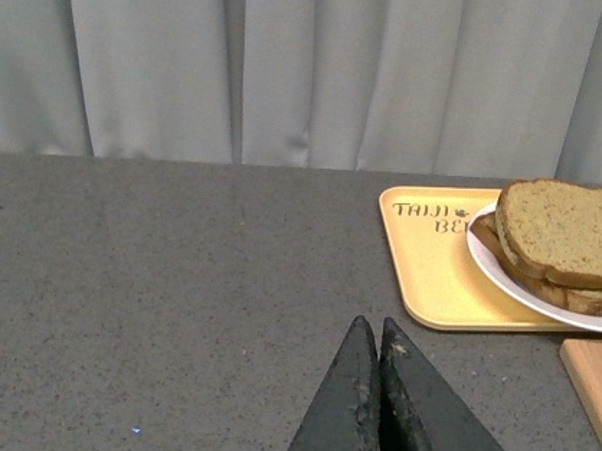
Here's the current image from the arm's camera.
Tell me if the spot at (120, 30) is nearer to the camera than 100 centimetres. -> Yes.
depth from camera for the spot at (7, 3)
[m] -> 0.612 metres.
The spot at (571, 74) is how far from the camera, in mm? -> 647 millimetres.
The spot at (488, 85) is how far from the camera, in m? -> 0.656 metres.
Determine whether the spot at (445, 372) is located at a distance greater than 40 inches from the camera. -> No.
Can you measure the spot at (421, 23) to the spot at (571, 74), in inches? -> 7.4 inches.
